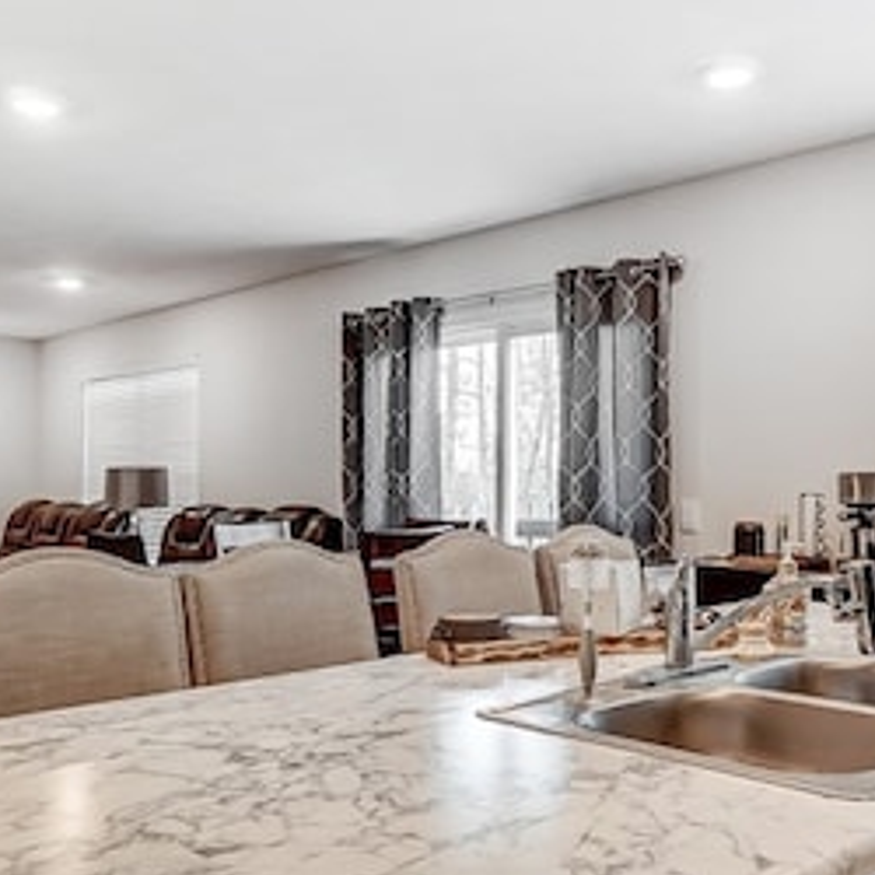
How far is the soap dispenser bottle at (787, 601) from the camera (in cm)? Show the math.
Edge pixels: (786, 554), (786, 647)
Real span: about 18.1 cm
Span in pixels = 647 - 554 = 93 px
Focal length: about 1040 px
Distance = focal length * real span / span in pixels = 1040 * 18.1 / 93 = 202.4 cm
